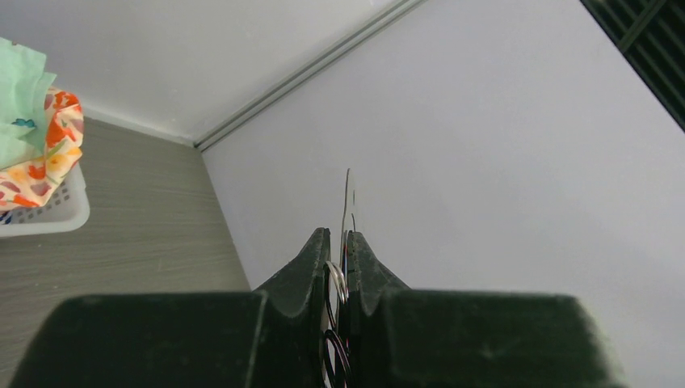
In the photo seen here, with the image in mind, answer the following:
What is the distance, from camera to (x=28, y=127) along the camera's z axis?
449mm

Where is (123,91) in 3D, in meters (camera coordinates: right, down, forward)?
(-0.439, -0.209, 0.693)

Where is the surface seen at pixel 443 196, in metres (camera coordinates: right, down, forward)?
(0.215, 0.001, 0.745)

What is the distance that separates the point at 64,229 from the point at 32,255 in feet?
0.34

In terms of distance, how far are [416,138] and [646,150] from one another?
1.382 feet

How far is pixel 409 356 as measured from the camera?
1.19 inches

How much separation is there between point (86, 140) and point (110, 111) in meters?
0.10

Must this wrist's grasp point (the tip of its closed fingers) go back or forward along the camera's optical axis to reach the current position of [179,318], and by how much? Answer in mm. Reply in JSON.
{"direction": "back", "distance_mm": 117}

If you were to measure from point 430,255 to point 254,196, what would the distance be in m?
0.46

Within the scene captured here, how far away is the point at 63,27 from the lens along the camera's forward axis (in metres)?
0.53

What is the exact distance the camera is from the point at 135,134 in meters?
0.76

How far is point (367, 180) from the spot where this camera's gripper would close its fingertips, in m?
0.66

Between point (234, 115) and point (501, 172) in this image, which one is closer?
point (501, 172)

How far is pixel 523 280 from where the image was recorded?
2.218ft

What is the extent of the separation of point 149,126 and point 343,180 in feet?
1.54

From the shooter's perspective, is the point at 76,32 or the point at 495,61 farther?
the point at 495,61

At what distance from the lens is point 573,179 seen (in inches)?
26.25

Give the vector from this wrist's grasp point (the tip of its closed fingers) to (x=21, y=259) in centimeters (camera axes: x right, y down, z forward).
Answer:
(-42.5, 6.6, 31.1)

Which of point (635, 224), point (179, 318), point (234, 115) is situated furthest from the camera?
point (234, 115)

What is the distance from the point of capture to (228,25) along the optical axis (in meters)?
0.66

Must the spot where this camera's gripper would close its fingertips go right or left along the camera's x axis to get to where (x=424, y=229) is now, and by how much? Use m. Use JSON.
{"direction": "right", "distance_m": 0.179}

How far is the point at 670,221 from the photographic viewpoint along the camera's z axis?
23.99 inches

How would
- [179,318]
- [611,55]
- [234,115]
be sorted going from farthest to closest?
[234,115]
[611,55]
[179,318]

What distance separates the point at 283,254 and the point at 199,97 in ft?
1.38

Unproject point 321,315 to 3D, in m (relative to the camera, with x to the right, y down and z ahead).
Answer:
(-0.004, 0.022, 0.065)

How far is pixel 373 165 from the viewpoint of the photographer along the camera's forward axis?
804 mm

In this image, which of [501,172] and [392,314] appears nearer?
[392,314]
